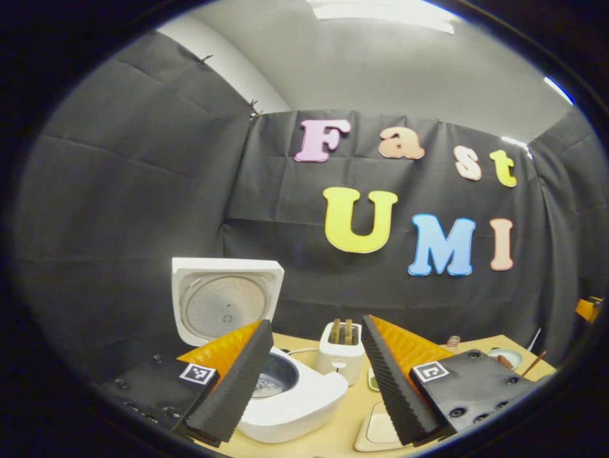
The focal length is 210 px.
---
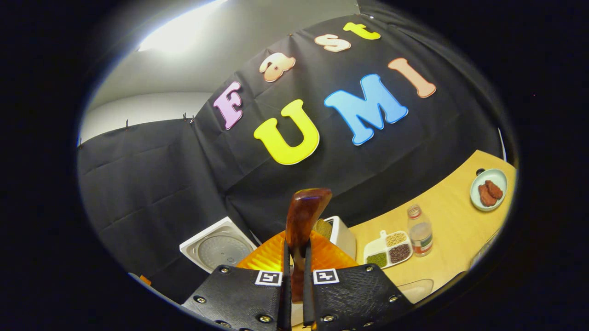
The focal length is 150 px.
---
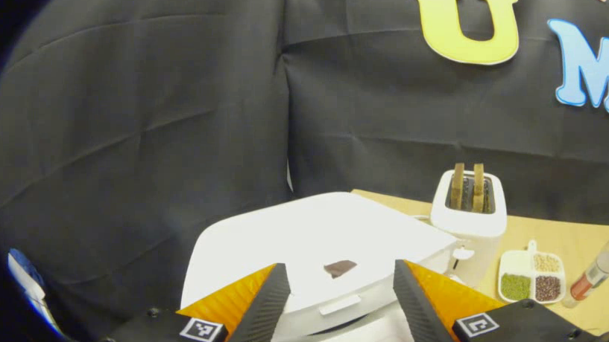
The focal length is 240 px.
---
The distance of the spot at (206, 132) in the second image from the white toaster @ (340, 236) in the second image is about 126 centimetres.
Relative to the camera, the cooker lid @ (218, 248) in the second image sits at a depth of 38 centimetres.
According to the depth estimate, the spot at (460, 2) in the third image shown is 41 centimetres from the camera.
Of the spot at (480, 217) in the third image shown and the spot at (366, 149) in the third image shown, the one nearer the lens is the spot at (480, 217) in the third image shown.
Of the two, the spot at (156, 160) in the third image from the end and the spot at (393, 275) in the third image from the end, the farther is the spot at (393, 275) in the third image from the end.
